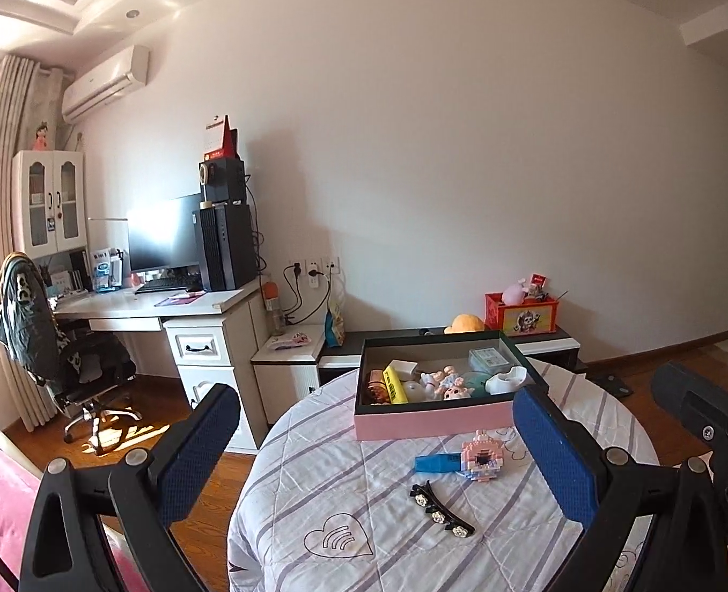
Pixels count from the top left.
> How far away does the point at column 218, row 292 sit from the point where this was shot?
Approx. 134.7 cm.
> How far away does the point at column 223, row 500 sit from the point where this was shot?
Approx. 105.9 cm.
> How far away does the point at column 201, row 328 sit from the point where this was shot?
Approx. 116.9 cm.
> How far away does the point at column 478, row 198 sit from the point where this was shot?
Approx. 151.1 cm.
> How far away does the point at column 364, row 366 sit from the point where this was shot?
Approx. 56.4 cm.
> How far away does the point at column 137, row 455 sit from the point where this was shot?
Approx. 6.4 cm.
